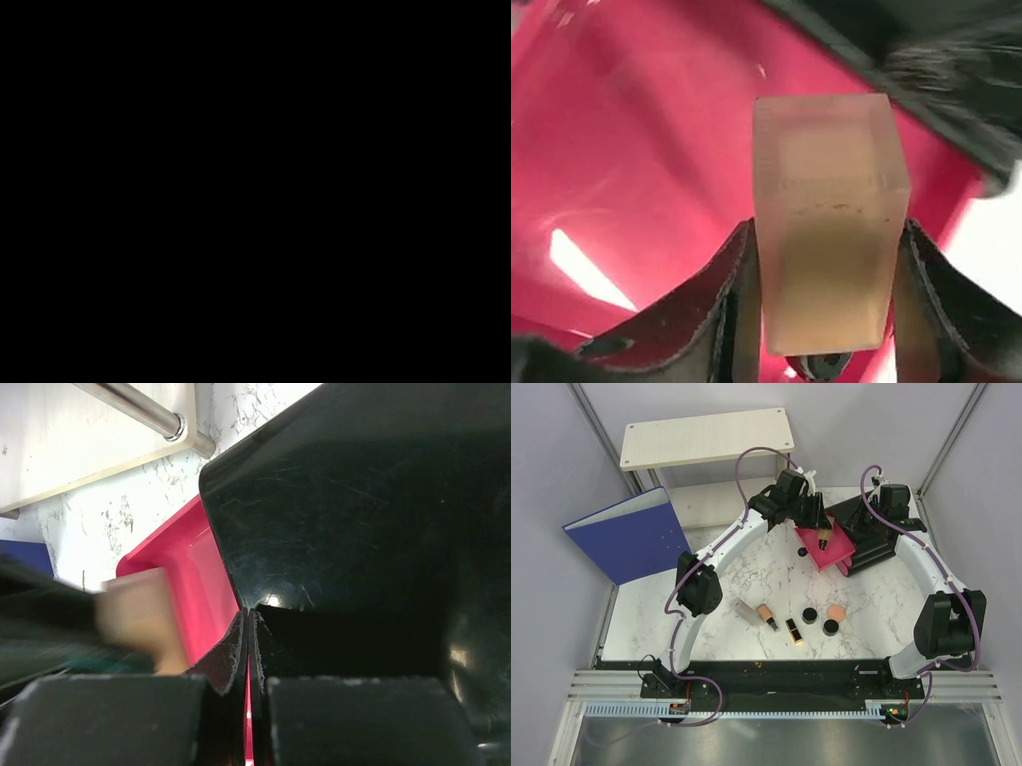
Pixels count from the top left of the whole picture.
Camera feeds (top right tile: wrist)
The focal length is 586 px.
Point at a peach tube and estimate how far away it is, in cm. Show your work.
Position in the image: (823, 209)
Edges: (755, 238), (900, 238)
Apparent size = 900 - 755 = 145 px
Physical size ~ 3.2 cm
Depth = focal length * physical size / apparent size = 586 * 3.2 / 145 = 12.9 cm
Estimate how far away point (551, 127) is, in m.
0.182
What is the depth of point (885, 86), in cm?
18.2
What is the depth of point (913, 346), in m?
0.111
